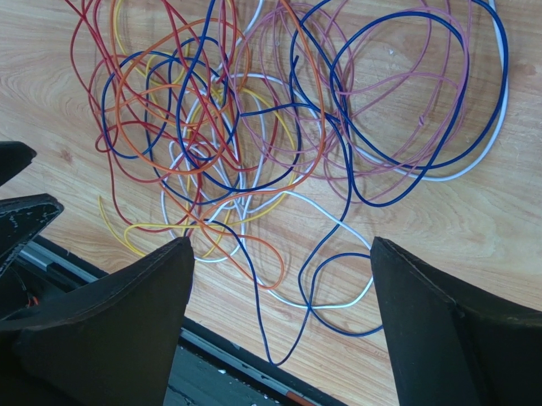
Prompt: I need to know which is nearer the camera, the point at (x=217, y=115) or the point at (x=128, y=122).
Response: The point at (x=217, y=115).

Prompt: Is the gap between the camera and the point at (x=17, y=50) smaller than 20 centimetres? Reply YES or NO.
Response: NO.

Prompt: Checking: how far is the point at (x=425, y=71) from my camera right now? A rough figure will do. Don't use digits.
Response: Nineteen centimetres.

Prompt: How far apart, point to point, are the point at (x=291, y=161) and the point at (x=17, y=50)? A rough figure will do. Don't use digits.
Response: Twenty-nine centimetres.

Prompt: is the point at (x=232, y=152) nearer to camera compared to the point at (x=22, y=329)
Reply YES or NO.
Response: NO.

Prompt: Taking depth into account, what's the distance between the point at (x=128, y=122) and the point at (x=232, y=152)? A rough figure will do. Don't use digits.
Response: Ten centimetres.

